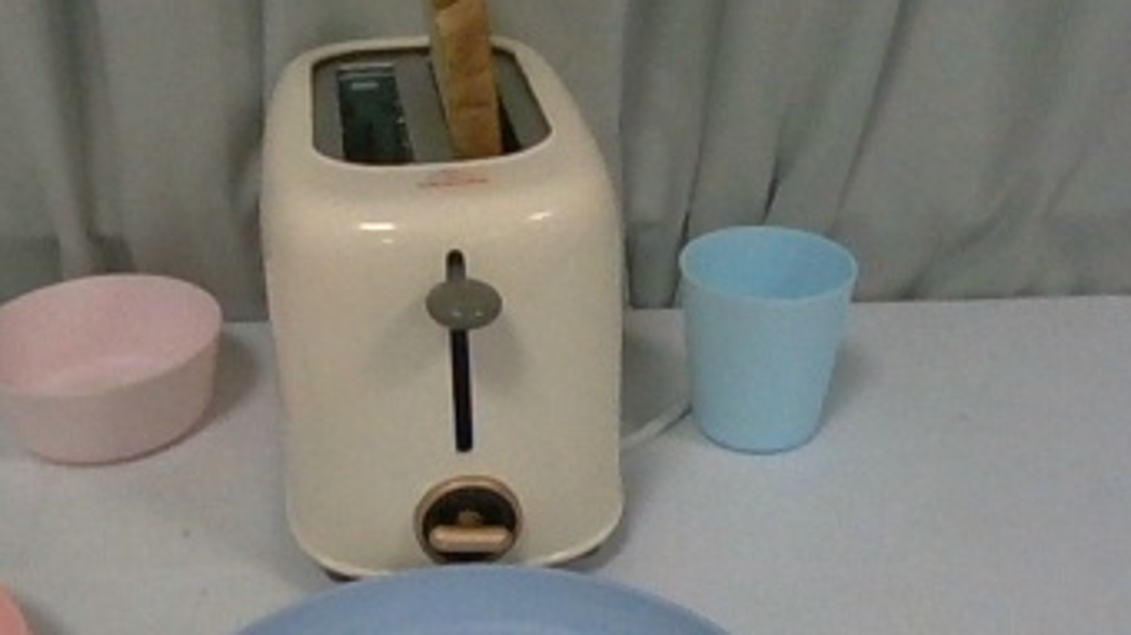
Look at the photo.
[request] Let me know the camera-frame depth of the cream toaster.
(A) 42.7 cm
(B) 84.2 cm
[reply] A
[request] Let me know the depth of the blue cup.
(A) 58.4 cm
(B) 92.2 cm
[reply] A
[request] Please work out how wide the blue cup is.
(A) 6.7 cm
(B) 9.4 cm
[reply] A
